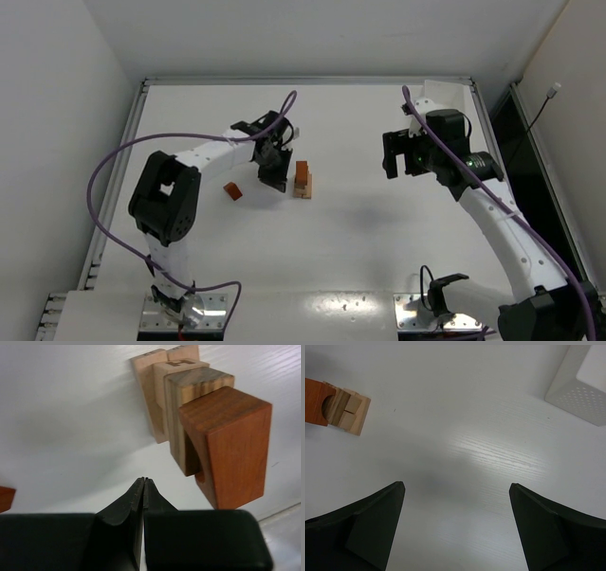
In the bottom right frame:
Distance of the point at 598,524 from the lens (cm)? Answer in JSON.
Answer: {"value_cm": 6.6}
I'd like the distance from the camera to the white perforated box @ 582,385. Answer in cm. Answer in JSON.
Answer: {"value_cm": 25.3}
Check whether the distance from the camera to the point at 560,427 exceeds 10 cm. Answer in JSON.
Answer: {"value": true}
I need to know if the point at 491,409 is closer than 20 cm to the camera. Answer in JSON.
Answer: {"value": false}
